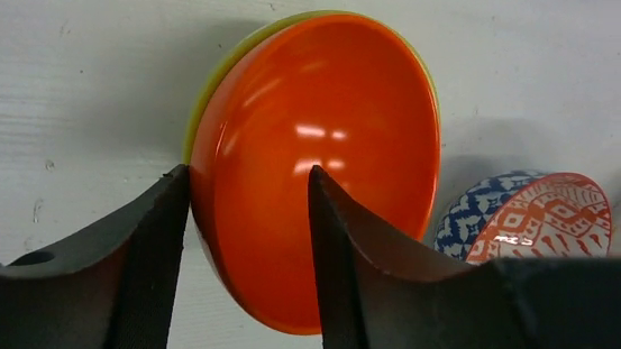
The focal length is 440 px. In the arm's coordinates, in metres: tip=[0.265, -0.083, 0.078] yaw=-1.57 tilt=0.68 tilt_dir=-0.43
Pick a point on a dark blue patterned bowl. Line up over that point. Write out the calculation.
Dark blue patterned bowl: at (467, 217)
Going straight down, the gripper lands at: (229, 174)
Error right in the image ≈ 0.135 m
Error up in the image ≈ -0.044 m
Image right, in the arm's axes = (cos(yaw), sin(yaw)) = (cos(-1.57), sin(-1.57)) = (0.001, -1.000)
Image up, in the arm's axes = (-sin(yaw), cos(yaw)) = (1.000, 0.001)
Move = error right × image right + error up × image up = 0.135 × (0.001, -1.000) + (-0.044) × (1.000, 0.001) = (-0.044, -0.135) m
New position = tip + move = (0.265, -0.083) + (-0.044, -0.135) = (0.221, -0.218) m
Distance to move = √((-0.044)² + (-0.135)²) = 0.142 m
Lined up to begin with (within 0.02 m)? 0.142 ≥ 0.02, so no
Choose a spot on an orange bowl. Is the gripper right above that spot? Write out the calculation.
Orange bowl: at (332, 93)
Going straight down, the gripper lands at: (229, 174)
Error right in the image ≈ 0.045 m
Error up in the image ≈ 0.029 m
Image right, in the arm's axes = (cos(yaw), sin(yaw)) = (cos(-1.57), sin(-1.57)) = (0.001, -1.000)
Image up, in the arm's axes = (-sin(yaw), cos(yaw)) = (1.000, 0.001)
Move = error right × image right + error up × image up = 0.045 × (0.001, -1.000) + 0.029 × (1.000, 0.001) = (0.029, -0.045) m
New position = tip + move = (0.265, -0.083) + (0.029, -0.045) = (0.294, -0.128) m
Distance to move = √(0.029² + (-0.045)²) = 0.054 m
Lined up (within 0.02 m)? 0.054 ≥ 0.02, so no
